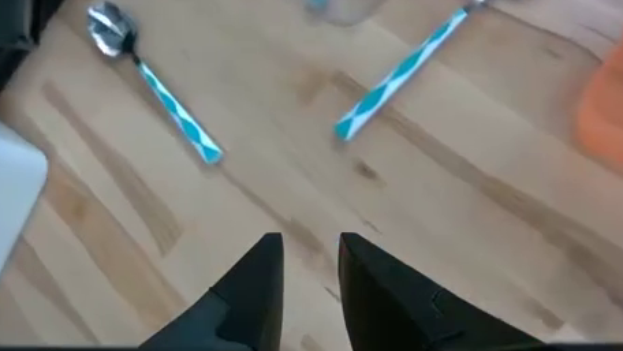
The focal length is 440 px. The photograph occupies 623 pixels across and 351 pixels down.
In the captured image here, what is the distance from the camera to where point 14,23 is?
0.16 metres

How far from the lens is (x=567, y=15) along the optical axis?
30.3 centimetres

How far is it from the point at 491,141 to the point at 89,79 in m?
0.36

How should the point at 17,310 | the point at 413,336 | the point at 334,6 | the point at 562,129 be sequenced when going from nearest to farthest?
1. the point at 413,336
2. the point at 562,129
3. the point at 334,6
4. the point at 17,310

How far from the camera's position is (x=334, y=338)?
31.4 centimetres

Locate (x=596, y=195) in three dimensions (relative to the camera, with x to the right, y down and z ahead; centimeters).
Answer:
(17.3, 1.3, 28.2)

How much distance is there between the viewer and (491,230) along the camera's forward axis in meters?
0.30

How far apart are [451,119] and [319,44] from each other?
11.8 cm

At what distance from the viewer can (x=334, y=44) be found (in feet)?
1.15

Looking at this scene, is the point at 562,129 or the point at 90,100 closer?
the point at 562,129

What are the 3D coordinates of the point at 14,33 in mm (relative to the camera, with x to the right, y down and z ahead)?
(-116, -55, 163)

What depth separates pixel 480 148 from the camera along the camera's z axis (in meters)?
0.31

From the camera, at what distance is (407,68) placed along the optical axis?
31.6cm

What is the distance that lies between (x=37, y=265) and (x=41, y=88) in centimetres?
18.2

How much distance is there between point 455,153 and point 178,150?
0.22 metres

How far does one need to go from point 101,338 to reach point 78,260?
74 millimetres

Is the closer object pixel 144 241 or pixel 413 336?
pixel 413 336

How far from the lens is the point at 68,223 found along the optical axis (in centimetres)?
40.1

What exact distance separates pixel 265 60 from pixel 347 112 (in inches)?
3.35

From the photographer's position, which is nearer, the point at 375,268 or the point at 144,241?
the point at 375,268

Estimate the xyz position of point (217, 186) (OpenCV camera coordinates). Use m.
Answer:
(-0.077, 0.009, 0.360)

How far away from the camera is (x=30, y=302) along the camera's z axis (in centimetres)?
40.1

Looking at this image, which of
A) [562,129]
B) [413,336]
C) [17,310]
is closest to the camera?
[413,336]
